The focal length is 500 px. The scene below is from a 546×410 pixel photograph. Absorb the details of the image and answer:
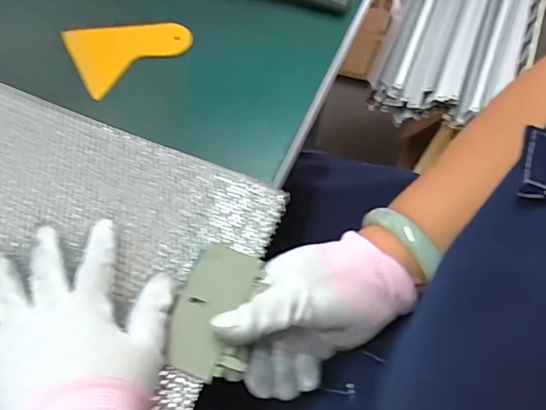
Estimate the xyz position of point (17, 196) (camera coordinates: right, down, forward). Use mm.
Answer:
(-191, -7, 370)

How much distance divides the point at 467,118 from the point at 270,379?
414 mm

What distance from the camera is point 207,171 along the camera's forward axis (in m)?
0.376

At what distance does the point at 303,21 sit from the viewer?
0.462m

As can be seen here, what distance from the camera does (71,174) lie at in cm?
37.9

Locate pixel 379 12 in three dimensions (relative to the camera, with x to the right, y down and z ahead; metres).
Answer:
(0.304, -0.552, 1.426)

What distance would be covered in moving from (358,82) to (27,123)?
1.051 meters

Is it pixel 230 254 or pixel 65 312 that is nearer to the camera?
pixel 65 312

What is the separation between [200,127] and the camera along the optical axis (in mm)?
496

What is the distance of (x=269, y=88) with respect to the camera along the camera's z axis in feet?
1.592

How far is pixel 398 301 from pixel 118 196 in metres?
0.213

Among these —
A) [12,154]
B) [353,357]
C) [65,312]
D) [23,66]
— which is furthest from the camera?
[23,66]

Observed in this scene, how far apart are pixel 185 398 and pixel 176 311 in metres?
0.054

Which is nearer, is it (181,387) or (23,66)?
(181,387)

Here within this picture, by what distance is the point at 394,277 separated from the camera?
0.312 meters

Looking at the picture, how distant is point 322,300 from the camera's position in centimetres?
30.5

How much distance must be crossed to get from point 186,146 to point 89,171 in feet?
0.421

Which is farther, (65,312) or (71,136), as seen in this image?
(71,136)

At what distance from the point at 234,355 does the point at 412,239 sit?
0.135 meters

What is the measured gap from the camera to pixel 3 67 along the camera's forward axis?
0.485 metres

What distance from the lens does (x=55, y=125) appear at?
0.393 metres

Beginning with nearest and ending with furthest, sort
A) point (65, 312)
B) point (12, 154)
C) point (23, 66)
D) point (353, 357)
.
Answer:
point (65, 312) < point (353, 357) < point (12, 154) < point (23, 66)

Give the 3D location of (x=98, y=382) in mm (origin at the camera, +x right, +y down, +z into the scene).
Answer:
(-92, 94, 263)
